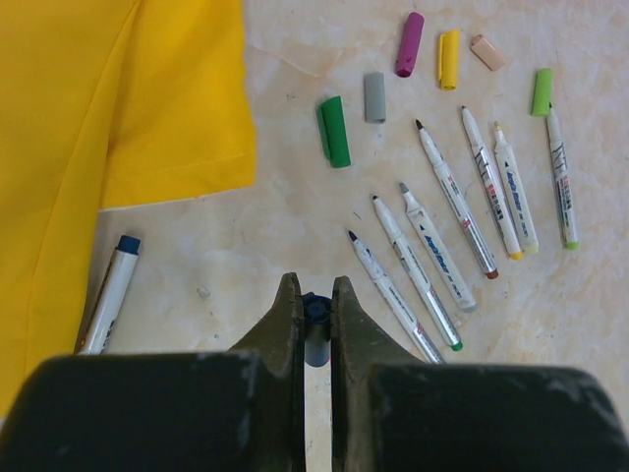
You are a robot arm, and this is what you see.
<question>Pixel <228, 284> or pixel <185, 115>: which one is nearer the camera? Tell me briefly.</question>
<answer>Pixel <185, 115>, it seems.</answer>
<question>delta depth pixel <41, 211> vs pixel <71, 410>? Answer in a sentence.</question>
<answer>Depth difference is 0.115 m.</answer>
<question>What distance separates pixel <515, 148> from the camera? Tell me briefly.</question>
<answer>Roughly 0.320 m.</answer>
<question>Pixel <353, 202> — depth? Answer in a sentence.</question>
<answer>Pixel <353, 202> sits about 0.245 m away.</answer>
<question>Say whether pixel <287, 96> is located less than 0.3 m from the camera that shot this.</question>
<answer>yes</answer>
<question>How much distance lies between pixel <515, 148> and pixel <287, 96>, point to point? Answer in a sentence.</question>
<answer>That's roughly 0.207 m.</answer>
